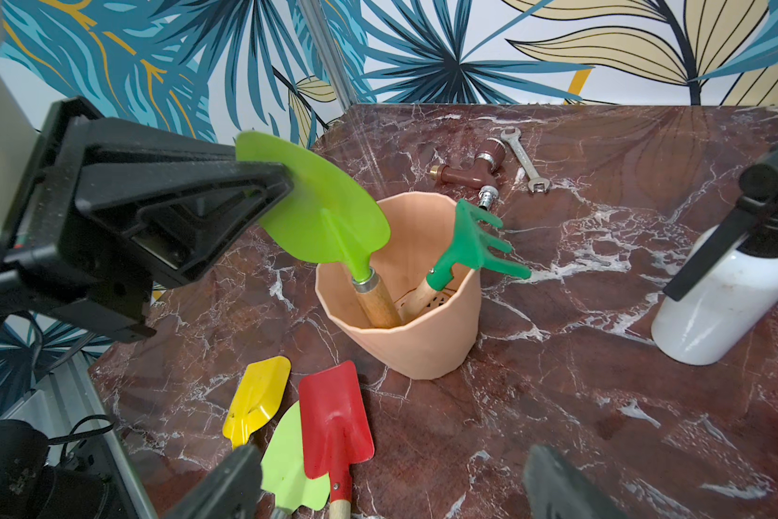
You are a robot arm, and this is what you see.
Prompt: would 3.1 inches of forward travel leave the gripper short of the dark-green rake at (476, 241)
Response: yes

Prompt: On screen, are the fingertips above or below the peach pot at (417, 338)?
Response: below

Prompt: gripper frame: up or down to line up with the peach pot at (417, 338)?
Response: down

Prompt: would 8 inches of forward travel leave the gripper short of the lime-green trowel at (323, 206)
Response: no

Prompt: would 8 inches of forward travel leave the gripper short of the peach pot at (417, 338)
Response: no

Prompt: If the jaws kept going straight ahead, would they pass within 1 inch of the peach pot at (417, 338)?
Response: no

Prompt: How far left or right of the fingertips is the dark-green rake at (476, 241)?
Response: 5.8 centimetres to the right

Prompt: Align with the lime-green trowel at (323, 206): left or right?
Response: left

